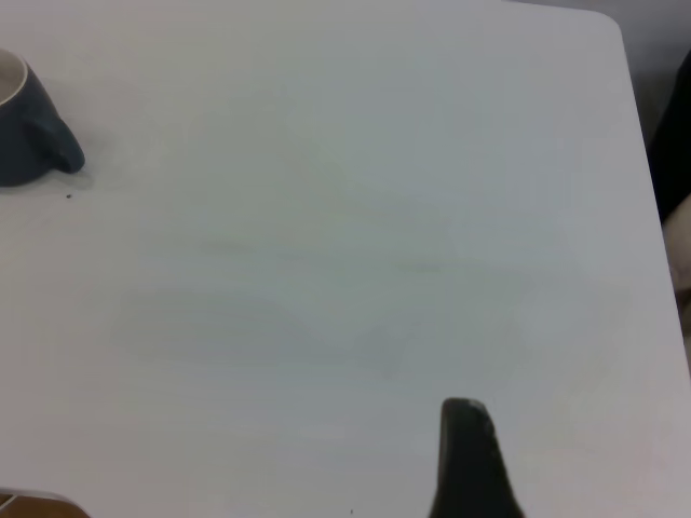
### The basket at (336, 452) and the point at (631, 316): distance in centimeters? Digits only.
no basket in view

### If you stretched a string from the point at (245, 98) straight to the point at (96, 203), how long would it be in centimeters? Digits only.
17.3

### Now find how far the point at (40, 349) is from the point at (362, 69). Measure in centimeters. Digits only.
39.3

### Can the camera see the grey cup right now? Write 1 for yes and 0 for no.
1

